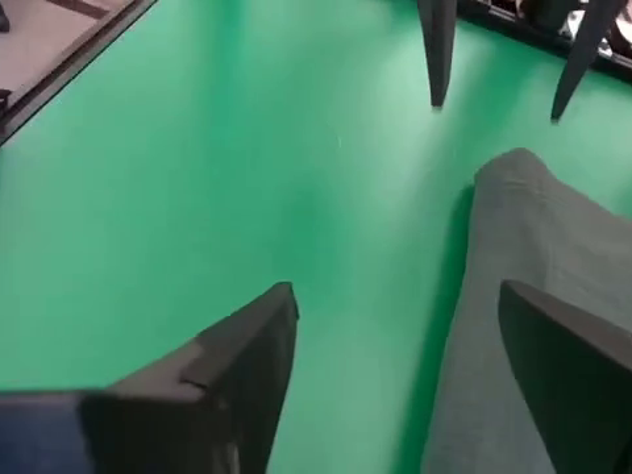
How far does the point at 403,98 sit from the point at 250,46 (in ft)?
0.440

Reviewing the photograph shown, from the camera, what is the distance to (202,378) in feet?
0.206

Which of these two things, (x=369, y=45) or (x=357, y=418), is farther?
(x=369, y=45)

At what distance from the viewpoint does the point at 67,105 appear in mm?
286

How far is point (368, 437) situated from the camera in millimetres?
202

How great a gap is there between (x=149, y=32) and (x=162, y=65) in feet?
0.132

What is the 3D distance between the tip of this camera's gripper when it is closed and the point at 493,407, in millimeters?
134

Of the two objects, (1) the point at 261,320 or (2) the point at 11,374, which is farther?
(2) the point at 11,374

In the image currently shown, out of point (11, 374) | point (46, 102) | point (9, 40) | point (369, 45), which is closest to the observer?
point (11, 374)

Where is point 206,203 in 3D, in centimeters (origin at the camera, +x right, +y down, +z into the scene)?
(-6.5, -2.0, 26.5)

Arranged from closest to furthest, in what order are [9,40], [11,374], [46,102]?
[11,374]
[46,102]
[9,40]

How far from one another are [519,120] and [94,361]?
374 millimetres

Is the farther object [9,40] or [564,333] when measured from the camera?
[9,40]

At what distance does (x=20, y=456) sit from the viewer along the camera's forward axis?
3.8cm

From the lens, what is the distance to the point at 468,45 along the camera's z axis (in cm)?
43.2

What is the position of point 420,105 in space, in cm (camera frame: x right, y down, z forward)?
(9.0, -11.2, 35.8)

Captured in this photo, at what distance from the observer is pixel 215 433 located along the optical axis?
61 millimetres

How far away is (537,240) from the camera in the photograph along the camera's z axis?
0.253 meters

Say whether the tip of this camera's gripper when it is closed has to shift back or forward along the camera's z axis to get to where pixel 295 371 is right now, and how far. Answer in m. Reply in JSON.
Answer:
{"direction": "forward", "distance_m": 0.108}

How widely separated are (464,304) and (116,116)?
249 mm

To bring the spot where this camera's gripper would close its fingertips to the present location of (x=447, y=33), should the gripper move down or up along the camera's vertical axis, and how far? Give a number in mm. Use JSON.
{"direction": "up", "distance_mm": 124}

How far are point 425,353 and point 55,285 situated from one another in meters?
0.193

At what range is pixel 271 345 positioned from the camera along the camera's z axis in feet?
0.276

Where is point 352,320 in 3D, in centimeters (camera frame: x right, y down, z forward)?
(2.1, 4.6, 23.6)

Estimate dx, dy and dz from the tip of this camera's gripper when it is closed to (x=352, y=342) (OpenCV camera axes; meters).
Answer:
(-0.001, 0.038, 0.121)

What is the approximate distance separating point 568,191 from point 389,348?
6.87 inches

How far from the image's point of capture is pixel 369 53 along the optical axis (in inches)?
15.24
